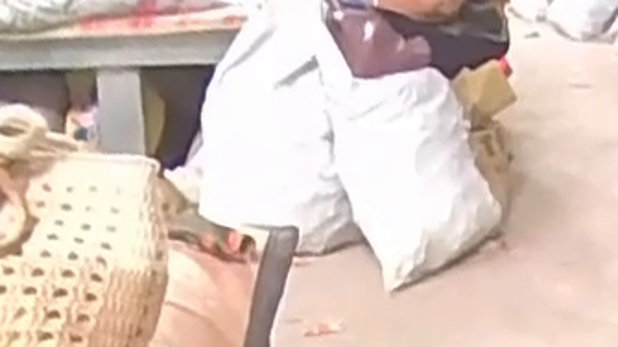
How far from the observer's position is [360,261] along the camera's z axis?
2.326 meters

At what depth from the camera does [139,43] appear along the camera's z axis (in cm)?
248.5

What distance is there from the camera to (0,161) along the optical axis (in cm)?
66.1

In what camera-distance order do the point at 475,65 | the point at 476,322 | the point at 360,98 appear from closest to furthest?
the point at 476,322, the point at 360,98, the point at 475,65

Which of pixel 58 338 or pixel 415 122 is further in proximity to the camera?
pixel 415 122

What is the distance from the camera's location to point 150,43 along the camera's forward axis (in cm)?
251.8

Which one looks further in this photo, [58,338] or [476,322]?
[476,322]

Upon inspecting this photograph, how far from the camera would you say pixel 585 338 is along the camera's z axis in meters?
1.992

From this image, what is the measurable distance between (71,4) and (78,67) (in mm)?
213

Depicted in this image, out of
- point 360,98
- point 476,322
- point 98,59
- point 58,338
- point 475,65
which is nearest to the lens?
point 58,338

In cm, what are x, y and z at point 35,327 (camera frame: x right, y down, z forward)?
(-14.5, 8.2, 62.7)

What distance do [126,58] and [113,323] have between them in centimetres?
191.7

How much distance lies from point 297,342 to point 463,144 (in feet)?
2.047

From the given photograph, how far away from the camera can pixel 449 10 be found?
9.577ft

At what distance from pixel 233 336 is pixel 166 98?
164.2cm

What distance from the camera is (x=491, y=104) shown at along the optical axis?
2.852 metres

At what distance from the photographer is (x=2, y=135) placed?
2.149ft

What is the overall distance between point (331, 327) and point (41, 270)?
4.737ft

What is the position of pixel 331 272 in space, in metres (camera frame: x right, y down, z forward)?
(0.046, 0.197, 2.265)

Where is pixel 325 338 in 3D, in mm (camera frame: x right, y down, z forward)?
(31, 292, 2019)

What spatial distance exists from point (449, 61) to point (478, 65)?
0.291ft

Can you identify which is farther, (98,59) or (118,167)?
(98,59)

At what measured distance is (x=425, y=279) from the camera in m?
2.219
